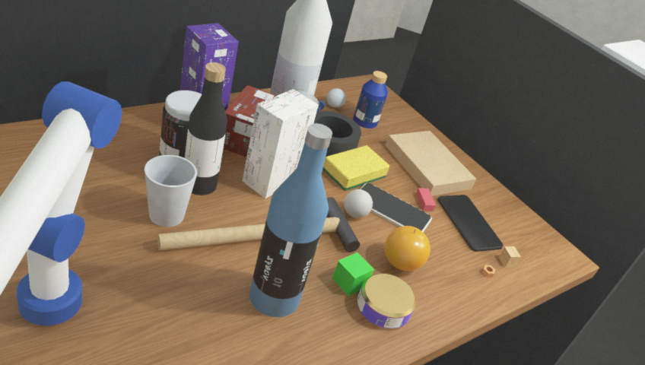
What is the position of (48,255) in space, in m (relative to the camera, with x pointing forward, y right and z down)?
(0.707, -0.316, 0.084)

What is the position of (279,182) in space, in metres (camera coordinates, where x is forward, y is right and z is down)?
(1.085, -0.076, -0.001)

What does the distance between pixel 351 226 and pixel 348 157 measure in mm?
168

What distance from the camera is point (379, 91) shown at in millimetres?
1289

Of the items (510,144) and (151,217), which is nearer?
(151,217)

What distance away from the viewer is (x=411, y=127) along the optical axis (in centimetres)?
138.5

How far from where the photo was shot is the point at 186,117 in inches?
39.73

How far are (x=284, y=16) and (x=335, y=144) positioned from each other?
448mm

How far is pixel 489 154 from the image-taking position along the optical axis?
1474 mm

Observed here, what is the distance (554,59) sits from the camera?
1.28 meters

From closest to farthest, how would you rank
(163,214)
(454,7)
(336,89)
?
1. (163,214)
2. (336,89)
3. (454,7)

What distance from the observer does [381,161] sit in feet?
3.92

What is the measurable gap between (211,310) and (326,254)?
0.23m

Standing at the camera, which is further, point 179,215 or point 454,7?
point 454,7

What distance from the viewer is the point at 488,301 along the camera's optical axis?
100.5cm

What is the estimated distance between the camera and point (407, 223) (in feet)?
3.61

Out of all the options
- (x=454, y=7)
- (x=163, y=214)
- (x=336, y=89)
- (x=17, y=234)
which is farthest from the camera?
(x=454, y=7)

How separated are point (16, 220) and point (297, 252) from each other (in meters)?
0.35

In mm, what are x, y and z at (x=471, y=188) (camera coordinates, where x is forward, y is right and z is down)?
(1245, 304, 12)

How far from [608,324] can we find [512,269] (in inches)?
54.67

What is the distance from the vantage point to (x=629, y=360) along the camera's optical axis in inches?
82.90

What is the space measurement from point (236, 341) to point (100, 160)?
430 millimetres
